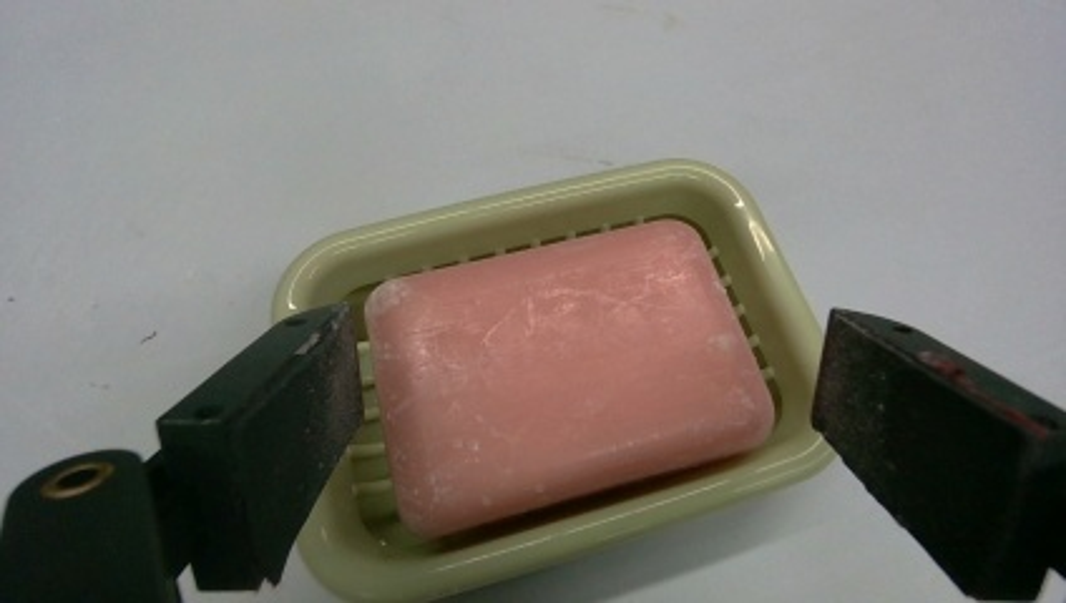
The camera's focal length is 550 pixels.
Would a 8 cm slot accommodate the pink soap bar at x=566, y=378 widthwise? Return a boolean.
True
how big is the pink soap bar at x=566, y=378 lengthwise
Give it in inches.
2.9 in.
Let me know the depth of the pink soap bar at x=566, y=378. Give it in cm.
10.8 cm.
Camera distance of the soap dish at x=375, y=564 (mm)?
105 mm.
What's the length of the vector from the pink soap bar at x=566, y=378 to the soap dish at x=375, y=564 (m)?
0.052 m.
